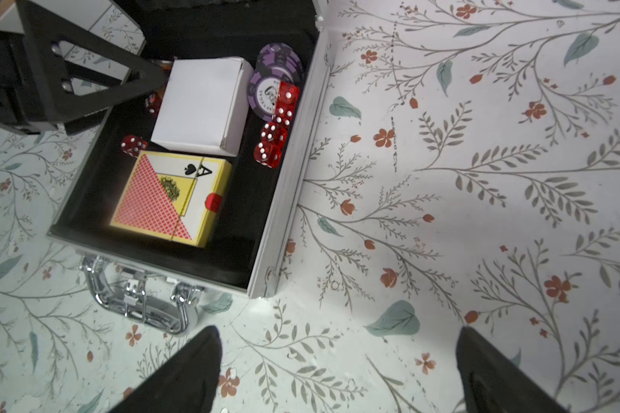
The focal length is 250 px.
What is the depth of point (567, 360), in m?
0.139
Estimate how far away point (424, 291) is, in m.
0.166
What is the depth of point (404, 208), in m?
0.185
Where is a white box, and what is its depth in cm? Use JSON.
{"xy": [204, 109], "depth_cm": 21.1}
